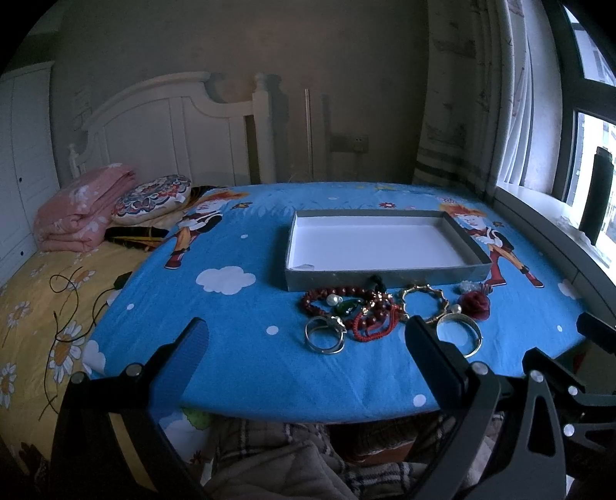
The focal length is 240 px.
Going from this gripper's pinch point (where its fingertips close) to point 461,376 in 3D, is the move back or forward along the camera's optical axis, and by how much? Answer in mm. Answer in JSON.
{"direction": "back", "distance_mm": 72}

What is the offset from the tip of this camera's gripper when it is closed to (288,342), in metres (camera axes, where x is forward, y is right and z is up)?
(0.098, -0.018, -0.055)

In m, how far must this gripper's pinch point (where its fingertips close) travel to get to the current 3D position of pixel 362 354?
0.116

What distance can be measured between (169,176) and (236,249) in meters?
0.793

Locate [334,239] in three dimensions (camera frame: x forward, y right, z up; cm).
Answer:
(38.3, 4.3, 2.2)

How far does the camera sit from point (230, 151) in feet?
3.308

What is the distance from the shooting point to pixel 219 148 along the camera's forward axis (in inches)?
39.36

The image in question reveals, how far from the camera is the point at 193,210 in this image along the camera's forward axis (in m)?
0.514

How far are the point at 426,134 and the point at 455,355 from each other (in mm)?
920

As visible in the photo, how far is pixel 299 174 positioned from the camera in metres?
1.085

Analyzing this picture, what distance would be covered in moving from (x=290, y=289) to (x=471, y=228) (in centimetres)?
40.2

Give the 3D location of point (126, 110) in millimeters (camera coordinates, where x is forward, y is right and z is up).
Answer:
(830, -985, 779)

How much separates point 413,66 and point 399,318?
3.672 ft

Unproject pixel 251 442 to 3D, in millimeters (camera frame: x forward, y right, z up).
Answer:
(243, -77, -261)

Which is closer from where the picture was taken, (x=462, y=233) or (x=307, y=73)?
(x=462, y=233)

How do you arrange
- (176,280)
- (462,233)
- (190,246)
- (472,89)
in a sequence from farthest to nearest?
(472,89)
(190,246)
(462,233)
(176,280)

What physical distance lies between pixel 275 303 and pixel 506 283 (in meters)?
0.347

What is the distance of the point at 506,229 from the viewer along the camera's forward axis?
1.366 ft

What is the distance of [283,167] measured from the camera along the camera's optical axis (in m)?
1.066

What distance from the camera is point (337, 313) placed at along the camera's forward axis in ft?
0.837

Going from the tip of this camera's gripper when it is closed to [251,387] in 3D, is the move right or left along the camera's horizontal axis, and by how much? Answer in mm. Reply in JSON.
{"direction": "left", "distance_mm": 49}

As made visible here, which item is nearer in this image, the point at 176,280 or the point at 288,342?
the point at 288,342

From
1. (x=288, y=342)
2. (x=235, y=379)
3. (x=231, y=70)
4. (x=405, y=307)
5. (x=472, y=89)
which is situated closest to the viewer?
(x=235, y=379)

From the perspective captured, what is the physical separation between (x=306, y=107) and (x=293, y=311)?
918mm

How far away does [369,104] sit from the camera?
2.916ft

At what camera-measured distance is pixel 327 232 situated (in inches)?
15.82

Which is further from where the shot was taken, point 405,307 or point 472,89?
point 472,89
